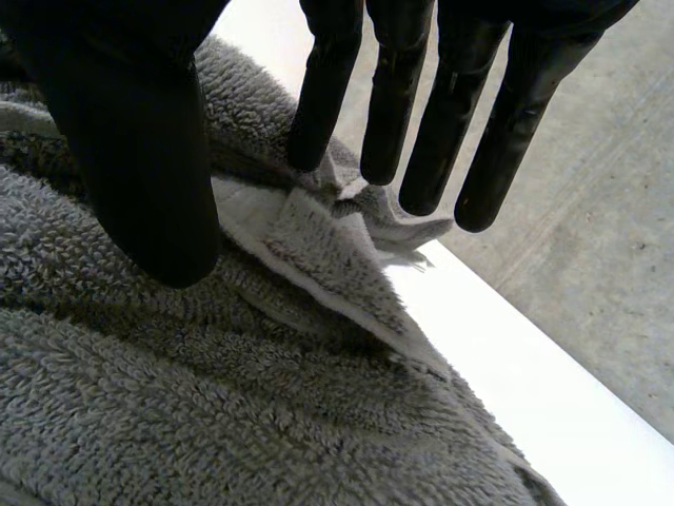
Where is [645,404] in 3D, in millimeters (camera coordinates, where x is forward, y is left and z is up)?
(457, -347, -172)

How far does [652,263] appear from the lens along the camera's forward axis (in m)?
0.472

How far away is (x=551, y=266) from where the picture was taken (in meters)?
0.541

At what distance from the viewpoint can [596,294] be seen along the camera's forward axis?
1.650ft

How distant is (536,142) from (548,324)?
249 millimetres

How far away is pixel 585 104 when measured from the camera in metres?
0.542

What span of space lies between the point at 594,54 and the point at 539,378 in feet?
1.484

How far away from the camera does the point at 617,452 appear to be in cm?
30.7

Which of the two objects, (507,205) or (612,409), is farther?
(507,205)

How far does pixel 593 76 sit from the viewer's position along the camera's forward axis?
21.28 inches

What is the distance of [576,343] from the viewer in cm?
50.9

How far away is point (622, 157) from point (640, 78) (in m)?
0.100

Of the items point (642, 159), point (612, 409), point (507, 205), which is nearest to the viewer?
point (612, 409)

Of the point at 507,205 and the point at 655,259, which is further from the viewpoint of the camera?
the point at 507,205

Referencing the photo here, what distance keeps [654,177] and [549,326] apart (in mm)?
214

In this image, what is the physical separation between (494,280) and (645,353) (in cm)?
18.9

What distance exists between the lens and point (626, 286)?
0.485 m

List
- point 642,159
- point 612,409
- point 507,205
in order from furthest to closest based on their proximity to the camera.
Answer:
point 507,205 → point 642,159 → point 612,409

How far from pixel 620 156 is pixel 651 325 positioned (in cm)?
20.5

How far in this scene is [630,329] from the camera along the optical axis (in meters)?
0.476

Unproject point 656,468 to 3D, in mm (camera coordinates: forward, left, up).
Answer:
(334, -262, -178)

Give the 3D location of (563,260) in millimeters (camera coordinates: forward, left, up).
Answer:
(532, -297, -15)
